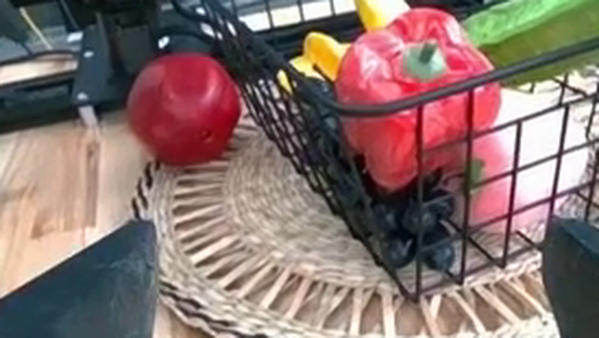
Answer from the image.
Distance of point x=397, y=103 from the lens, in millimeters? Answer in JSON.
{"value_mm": 286}
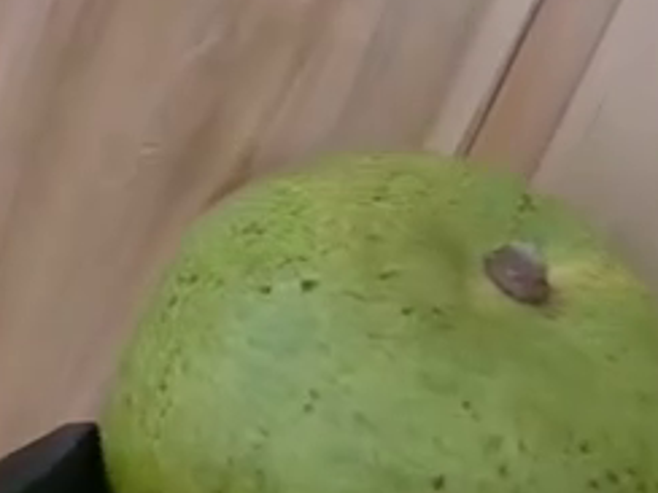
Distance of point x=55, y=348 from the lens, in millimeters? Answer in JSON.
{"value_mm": 153}
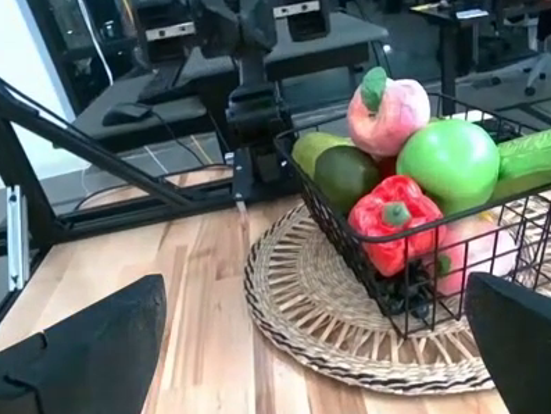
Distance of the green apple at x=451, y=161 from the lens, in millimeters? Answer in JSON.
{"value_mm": 349}
